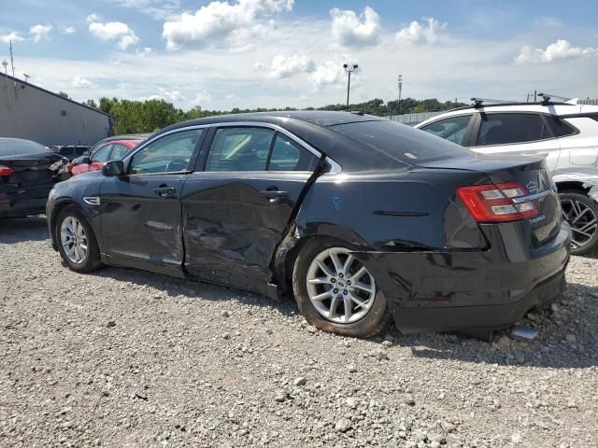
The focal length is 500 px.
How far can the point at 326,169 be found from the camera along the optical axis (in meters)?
3.51

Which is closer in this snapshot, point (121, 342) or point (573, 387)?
point (573, 387)

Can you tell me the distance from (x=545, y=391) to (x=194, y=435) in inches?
74.9

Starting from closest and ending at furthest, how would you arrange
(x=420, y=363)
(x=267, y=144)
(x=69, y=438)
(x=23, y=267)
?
(x=69, y=438), (x=420, y=363), (x=267, y=144), (x=23, y=267)

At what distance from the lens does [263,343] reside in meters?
3.48

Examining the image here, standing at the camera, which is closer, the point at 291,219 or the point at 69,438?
the point at 69,438

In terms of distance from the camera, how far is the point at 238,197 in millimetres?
3908

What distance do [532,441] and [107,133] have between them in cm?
4724

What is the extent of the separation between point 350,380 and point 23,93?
125ft

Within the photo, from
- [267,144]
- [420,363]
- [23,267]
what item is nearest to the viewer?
[420,363]

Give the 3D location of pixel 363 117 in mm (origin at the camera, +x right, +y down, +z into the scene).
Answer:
(560, -923, 4281)

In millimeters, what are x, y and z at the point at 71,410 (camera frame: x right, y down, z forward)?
(-1267, 1038, 2764)

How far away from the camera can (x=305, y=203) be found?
3.52 meters

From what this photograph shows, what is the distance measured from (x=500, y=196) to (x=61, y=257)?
4.95 meters

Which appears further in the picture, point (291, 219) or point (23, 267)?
point (23, 267)

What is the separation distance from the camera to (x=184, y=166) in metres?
4.40

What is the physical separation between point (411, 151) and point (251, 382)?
1883 millimetres

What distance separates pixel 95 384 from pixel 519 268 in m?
2.64

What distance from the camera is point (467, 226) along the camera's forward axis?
9.60 ft

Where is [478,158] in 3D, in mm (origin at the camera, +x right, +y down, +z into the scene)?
(1275, -467, 3518)

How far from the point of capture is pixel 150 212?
179 inches

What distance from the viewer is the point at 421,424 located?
8.23 feet

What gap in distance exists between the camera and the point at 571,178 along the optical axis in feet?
17.7
